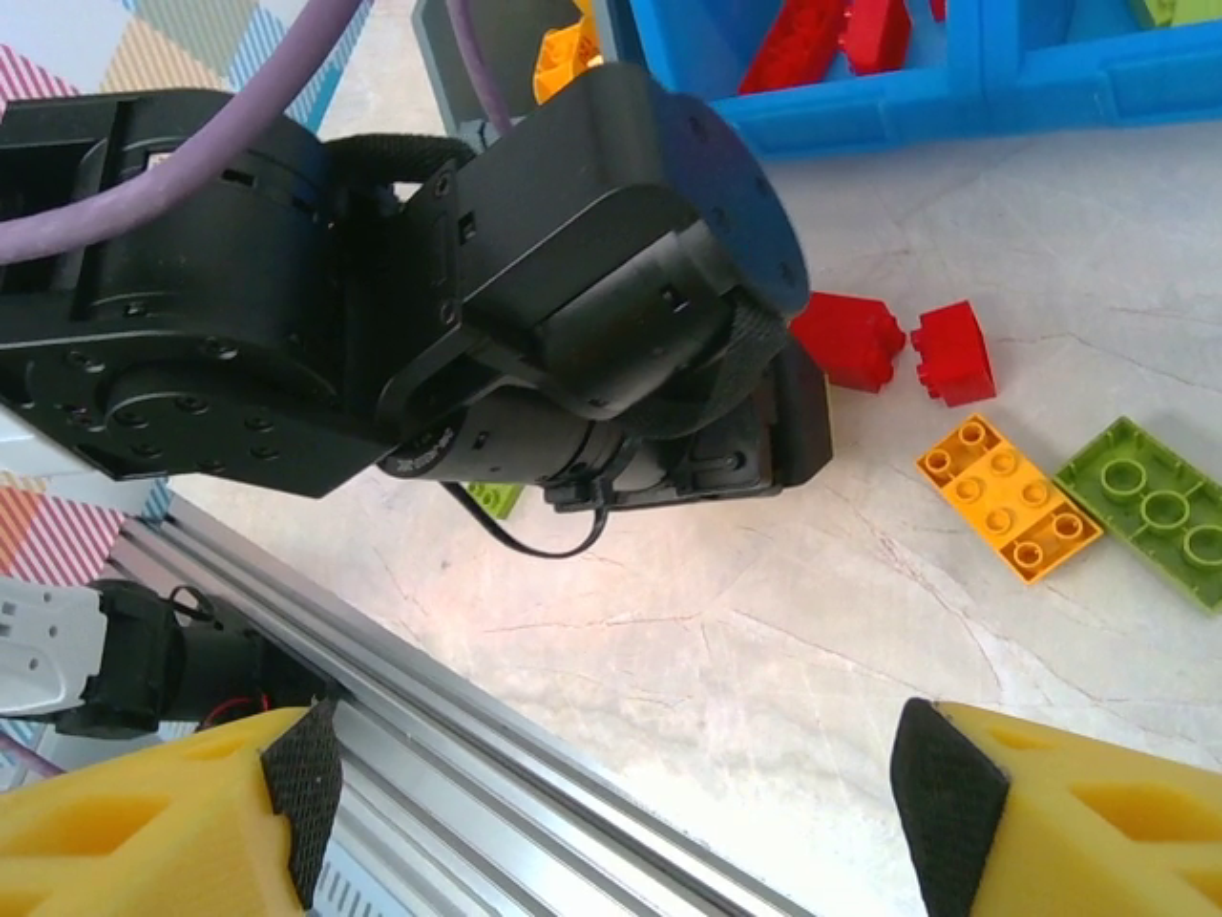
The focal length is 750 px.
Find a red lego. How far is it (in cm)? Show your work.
Pixel: (957, 373)
Edge pixels: (940, 310), (962, 403)
Size in the image = √((962 − 940)² + (403 − 310)²) = 96 px
Real size ≈ 3.9 cm
Depth = focal length × real size ÷ size in the image = 750 × 3.9 ÷ 96 = 30.5 cm
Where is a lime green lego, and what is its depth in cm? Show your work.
Pixel: (1138, 488)
Edge pixels: (1135, 548), (1198, 471)
Size in the image = √((1198 − 1135)² + (548 − 471)²) = 99 px
Real size ≈ 3.1 cm
Depth = focal length × real size ÷ size in the image = 750 × 3.1 ÷ 99 = 23.5 cm
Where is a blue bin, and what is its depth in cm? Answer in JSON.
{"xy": [1012, 65], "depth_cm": 28.2}
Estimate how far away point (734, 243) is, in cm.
15.1
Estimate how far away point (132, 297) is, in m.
0.136
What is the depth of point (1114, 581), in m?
0.268
